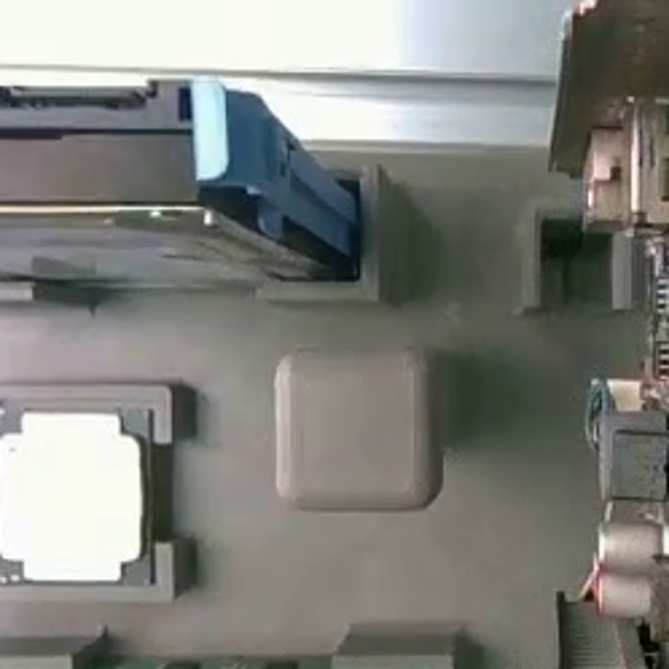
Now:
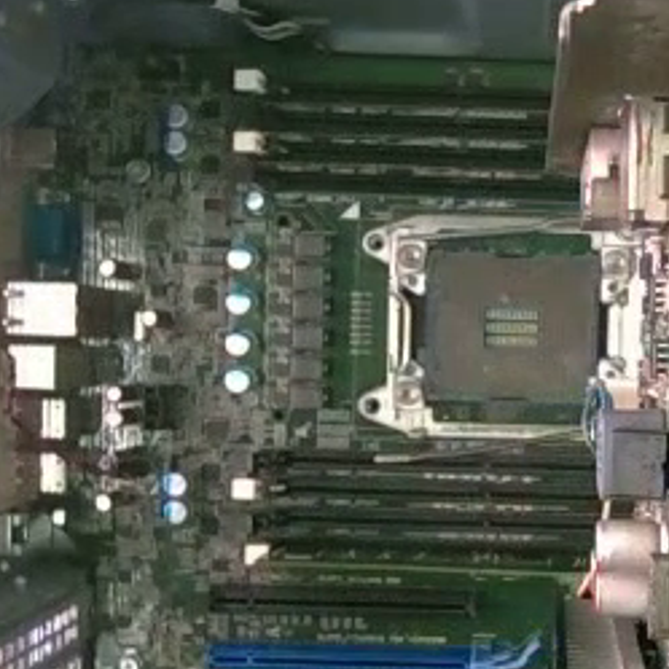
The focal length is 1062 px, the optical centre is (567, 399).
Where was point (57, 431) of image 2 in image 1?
out of view
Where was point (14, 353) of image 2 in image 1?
out of view
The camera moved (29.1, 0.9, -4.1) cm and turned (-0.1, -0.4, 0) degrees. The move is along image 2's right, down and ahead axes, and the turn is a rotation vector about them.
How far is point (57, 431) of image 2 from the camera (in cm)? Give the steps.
Same point in image 1: out of view, so can't triangulate
Estimated depth ≈ 34.8 cm
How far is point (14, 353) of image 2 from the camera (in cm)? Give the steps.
Same point in image 1: out of view, so can't triangulate
Estimated depth ≈ 33.1 cm
